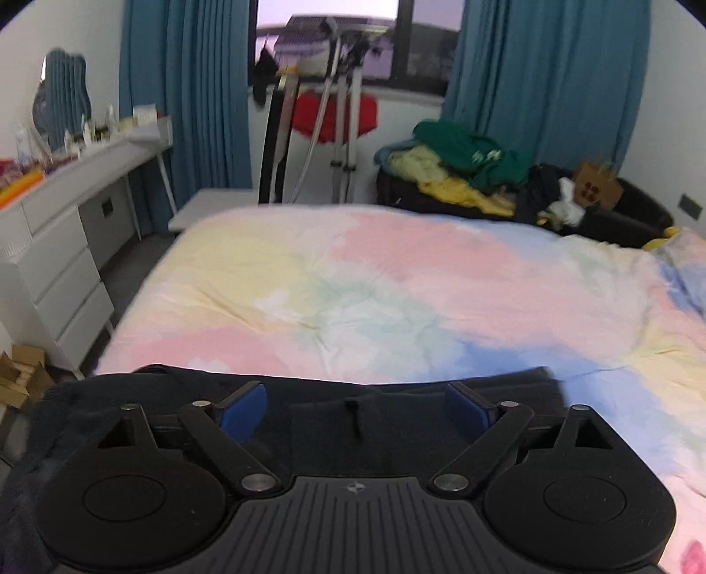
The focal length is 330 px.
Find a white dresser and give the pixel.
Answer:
(58, 247)

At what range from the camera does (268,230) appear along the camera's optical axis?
0.62m

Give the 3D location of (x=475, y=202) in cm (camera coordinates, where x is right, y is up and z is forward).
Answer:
(53.7, 50.8, 143.7)

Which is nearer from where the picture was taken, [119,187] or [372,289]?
[372,289]

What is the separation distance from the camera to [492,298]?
0.56 m

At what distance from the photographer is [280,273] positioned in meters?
0.54

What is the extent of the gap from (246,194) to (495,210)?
1176 millimetres

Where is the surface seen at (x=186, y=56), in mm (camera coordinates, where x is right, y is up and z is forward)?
(-994, 1445, 1259)

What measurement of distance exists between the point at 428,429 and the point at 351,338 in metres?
0.19

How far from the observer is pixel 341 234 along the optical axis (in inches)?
25.42

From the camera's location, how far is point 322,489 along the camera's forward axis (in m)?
0.06

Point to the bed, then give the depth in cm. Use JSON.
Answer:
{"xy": [375, 282], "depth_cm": 55.6}

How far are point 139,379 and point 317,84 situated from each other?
1.84 metres

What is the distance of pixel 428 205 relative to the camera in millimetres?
1413

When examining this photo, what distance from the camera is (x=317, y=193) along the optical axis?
174.5 centimetres

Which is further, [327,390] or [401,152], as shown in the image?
[401,152]

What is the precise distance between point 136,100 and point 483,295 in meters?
2.21

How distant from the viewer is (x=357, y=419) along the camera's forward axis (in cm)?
31.7

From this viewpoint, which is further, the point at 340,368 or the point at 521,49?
the point at 521,49
